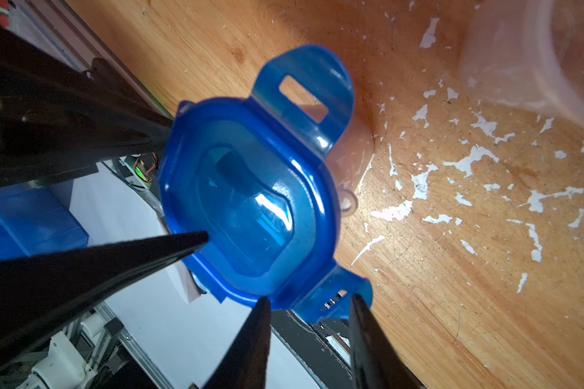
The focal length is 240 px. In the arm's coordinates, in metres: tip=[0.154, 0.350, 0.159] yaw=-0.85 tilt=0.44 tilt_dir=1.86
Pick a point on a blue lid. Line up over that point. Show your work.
Blue lid: at (246, 183)
Spot straight below the gripper: (317, 297)
Error right in the picture: about -0.031 m
Error up in the picture: about 0.045 m
Picture right, in the arm's axes = (cos(yaw), sin(yaw)) = (cos(-0.85), sin(-0.85)) = (0.660, -0.751)
Picture up, in the arm's axes = (-sin(yaw), cos(yaw)) = (0.751, 0.660)
Move = error right * picture right + error up * picture up = -0.031 * (0.660, -0.751) + 0.045 * (0.751, 0.660) = (0.013, 0.053) m
Target = tip + move = (0.154, 0.350) + (0.013, 0.053) = (0.167, 0.403) m
Length of the move = sqrt(0.013^2 + 0.053^2) = 0.055 m
Lined up before the move (within 0.02 m)? 0.055 >= 0.02, so no
